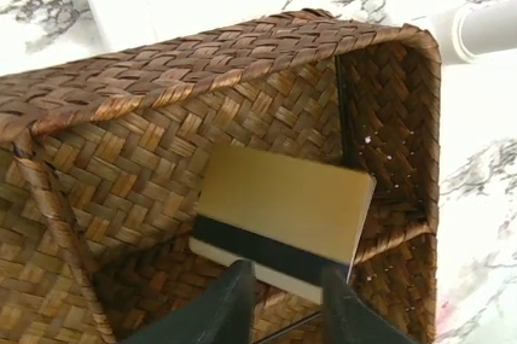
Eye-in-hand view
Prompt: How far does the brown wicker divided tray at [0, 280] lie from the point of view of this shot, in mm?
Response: About 212 mm.

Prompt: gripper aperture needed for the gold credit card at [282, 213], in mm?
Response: About 54 mm.

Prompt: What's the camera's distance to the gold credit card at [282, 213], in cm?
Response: About 20.2 cm.

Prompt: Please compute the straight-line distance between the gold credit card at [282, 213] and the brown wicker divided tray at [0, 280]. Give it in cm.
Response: About 13.2 cm.

